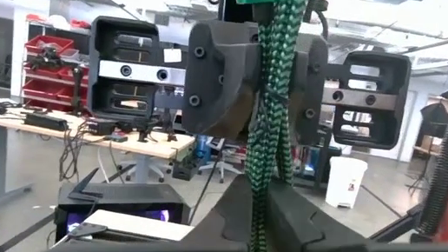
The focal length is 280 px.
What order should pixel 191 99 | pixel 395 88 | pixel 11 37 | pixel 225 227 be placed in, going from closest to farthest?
pixel 225 227, pixel 191 99, pixel 395 88, pixel 11 37

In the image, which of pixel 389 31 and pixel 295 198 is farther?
pixel 389 31

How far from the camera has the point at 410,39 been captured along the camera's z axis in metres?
4.290

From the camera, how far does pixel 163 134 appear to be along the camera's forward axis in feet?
7.375

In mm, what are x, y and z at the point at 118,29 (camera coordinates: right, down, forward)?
(-57, -53, 157)

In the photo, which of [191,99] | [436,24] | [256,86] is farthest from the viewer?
[436,24]

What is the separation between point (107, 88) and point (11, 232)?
8.134 feet

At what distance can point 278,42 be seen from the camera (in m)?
0.090

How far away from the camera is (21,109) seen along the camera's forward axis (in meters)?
2.266

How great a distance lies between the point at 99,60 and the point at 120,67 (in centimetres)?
1.1

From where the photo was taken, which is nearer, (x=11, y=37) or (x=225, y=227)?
(x=225, y=227)

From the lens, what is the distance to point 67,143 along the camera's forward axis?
1.887 meters

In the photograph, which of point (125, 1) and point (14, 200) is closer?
point (14, 200)

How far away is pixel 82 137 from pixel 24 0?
169.45 inches

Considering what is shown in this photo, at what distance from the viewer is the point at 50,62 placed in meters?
2.520

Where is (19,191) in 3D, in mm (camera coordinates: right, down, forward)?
(-1881, 605, 2589)

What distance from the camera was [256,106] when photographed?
100 millimetres

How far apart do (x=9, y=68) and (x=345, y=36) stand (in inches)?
212.62

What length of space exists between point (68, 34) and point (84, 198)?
4.453 metres

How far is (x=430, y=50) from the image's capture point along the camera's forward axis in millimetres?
4243

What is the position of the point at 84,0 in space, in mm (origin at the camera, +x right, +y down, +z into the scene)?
(-2376, -2136, 4948)

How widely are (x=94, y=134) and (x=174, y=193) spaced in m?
0.843

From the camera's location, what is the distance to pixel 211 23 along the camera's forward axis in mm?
145
